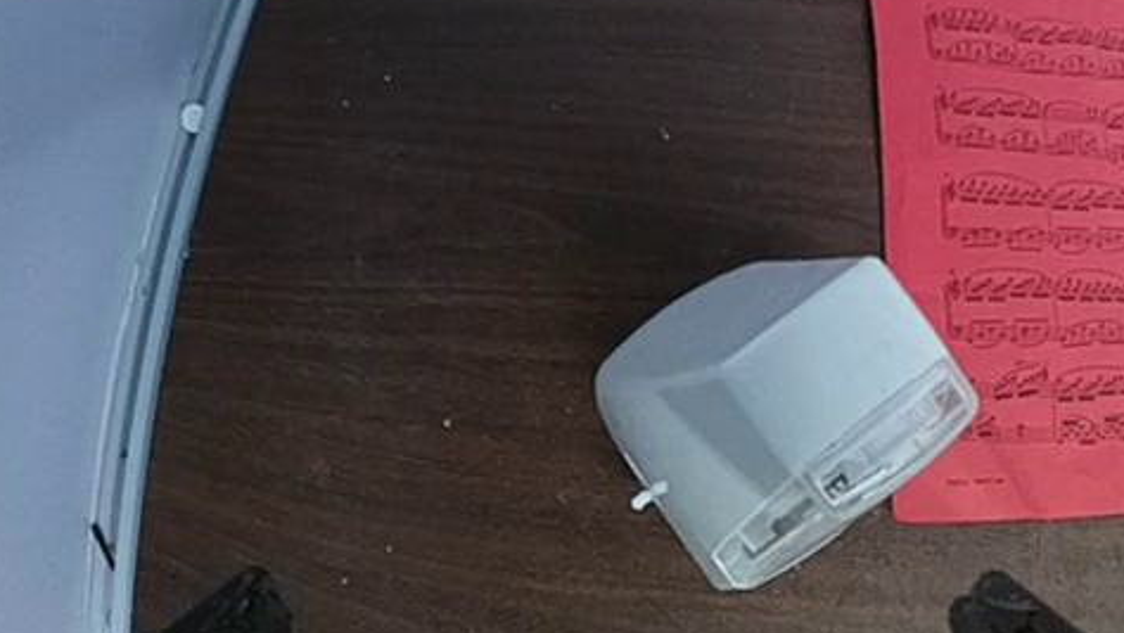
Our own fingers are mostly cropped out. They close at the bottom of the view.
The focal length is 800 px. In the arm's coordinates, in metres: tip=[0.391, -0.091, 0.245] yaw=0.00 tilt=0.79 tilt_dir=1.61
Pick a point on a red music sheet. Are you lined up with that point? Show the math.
Red music sheet: pixel (1058, 190)
Where the gripper would land if lowered vertically: (642, 546)
Offset right in the image ≈ 0.205 m
Offset up in the image ≈ 0.155 m
Image right, in the arm's axes = (cos(yaw), sin(yaw)) = (cos(0.00), sin(0.00)) = (1.000, 0.000)
Image up, in the arm's axes = (-sin(yaw), cos(yaw)) = (0.000, 1.000)
Move = offset right * image right + offset up * image up = 0.205 * (1.000, 0.000) + 0.155 * (0.000, 1.000) = (0.205, 0.155) m
Target = tip + move = (0.391, -0.091) + (0.205, 0.155) = (0.596, 0.064) m
Distance to move = sqrt(0.205^2 + 0.155^2) = 0.257 m
Lined up (within 0.02 m)? 0.257 >= 0.02, so no
